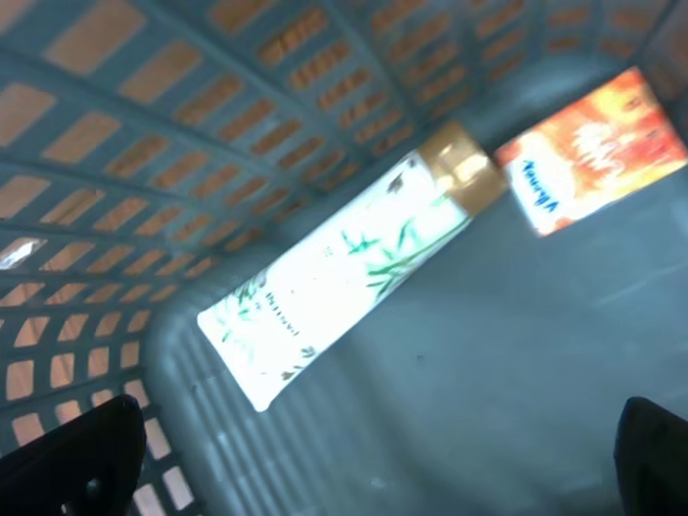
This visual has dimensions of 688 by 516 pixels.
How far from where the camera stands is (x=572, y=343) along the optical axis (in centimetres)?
25.0

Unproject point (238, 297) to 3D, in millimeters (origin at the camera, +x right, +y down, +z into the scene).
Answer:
(-61, 23, 277)

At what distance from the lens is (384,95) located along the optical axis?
209 mm

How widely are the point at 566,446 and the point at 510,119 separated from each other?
0.186 m

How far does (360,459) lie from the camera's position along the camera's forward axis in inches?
11.57

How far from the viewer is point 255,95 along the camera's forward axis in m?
0.171

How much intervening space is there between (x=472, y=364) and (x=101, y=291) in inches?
8.46

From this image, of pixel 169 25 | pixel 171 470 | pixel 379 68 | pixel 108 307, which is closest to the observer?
pixel 169 25

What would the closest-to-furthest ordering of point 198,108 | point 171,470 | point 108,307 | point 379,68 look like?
1. point 198,108
2. point 379,68
3. point 108,307
4. point 171,470

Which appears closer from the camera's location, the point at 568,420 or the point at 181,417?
the point at 568,420

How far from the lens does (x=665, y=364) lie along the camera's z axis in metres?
0.235

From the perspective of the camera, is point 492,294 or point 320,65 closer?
point 320,65

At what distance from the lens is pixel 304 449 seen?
30.7cm

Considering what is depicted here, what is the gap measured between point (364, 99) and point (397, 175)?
4.5 cm

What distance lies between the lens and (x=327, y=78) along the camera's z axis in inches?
7.10

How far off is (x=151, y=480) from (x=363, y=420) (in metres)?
0.139

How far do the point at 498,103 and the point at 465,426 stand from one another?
187mm

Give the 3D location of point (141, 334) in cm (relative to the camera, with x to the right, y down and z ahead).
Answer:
(-13.8, 5.2, 32.5)

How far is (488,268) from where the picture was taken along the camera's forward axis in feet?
0.870

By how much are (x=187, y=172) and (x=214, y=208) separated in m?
0.042

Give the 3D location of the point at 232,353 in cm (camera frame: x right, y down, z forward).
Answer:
(-6.6, 5.7, 28.4)

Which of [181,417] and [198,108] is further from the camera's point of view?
[181,417]

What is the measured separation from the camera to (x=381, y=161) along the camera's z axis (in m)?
0.266
